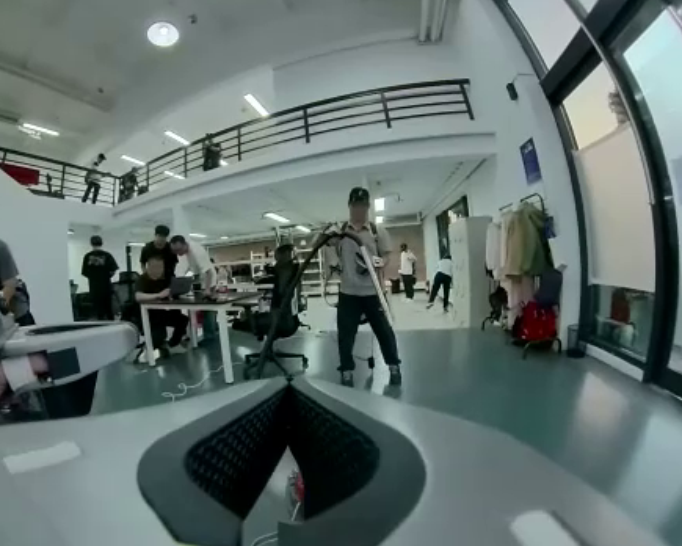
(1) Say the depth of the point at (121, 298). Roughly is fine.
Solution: 7ft
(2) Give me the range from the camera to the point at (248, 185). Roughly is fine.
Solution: 11ft
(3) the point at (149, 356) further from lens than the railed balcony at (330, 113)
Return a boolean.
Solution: False
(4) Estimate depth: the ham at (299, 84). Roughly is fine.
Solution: Not in frame
